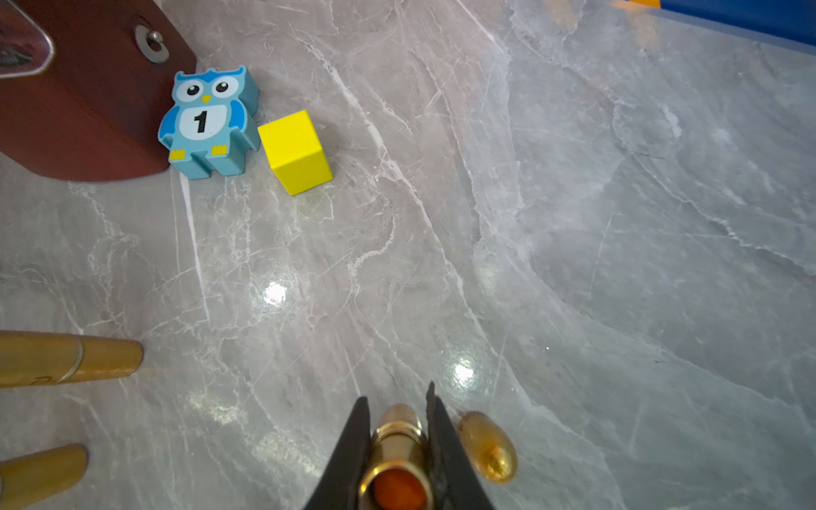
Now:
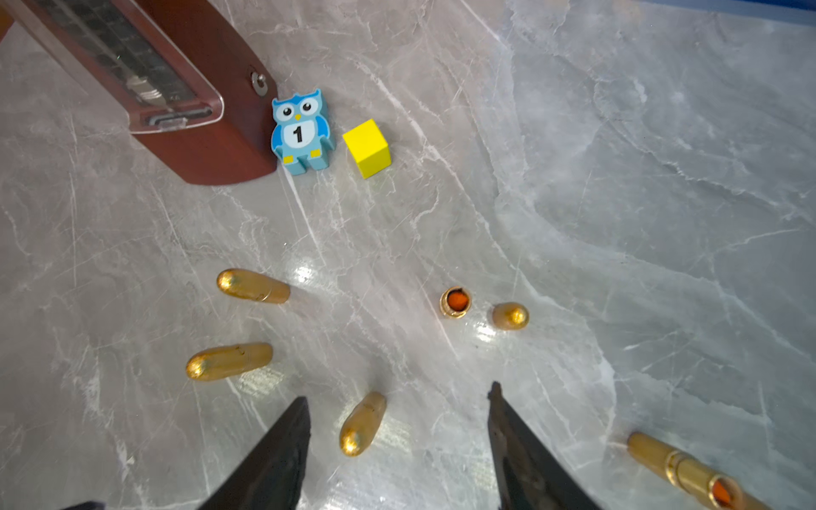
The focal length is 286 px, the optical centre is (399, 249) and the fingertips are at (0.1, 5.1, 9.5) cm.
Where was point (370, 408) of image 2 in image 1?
out of view
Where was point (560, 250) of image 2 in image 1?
[566, 333]
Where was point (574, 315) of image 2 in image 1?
[585, 443]
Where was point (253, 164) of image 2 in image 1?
[124, 154]
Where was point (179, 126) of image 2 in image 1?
out of view
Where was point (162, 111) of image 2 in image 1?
out of view
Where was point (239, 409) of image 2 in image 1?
out of view
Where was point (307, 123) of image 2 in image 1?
[217, 107]
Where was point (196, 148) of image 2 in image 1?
[10, 113]
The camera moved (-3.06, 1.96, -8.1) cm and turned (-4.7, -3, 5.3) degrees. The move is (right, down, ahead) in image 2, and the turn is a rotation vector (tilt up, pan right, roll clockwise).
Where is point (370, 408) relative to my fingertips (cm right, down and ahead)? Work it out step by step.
In image 1: out of view, so can't triangulate
Estimated depth ≈ 18.6 cm
Right of the camera ≈ -1.9 cm
Down from the camera ≈ 9.6 cm
From the fingertips = (right, down, depth) − fingertips = (-1.9, 9.6, 18.6) − (0.1, 5.1, 9.5) = (-2.0, 4.5, 9.1) cm
Would the fingertips close on that exact spot? no
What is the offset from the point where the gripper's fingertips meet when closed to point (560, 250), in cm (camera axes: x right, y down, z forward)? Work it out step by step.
In image 1: (566, 333)
Lens distortion: small, but non-square pixels can throw off triangulation
Estimated depth ≈ 23.3 cm
Right of the camera = (x − centre x) × depth / focal length = (560 − 399) × 23.3 / 286 = 13.1 cm
Down from the camera = (y − centre y) × depth / focal length = (250 − 249) × 23.3 / 286 = 0.1 cm
From the fingertips = (right, down, depth) − fingertips = (13.1, 0.1, 23.3) − (0.1, 5.1, 9.5) = (13.0, -5.0, 13.8) cm
Would the fingertips close on that exact spot? no
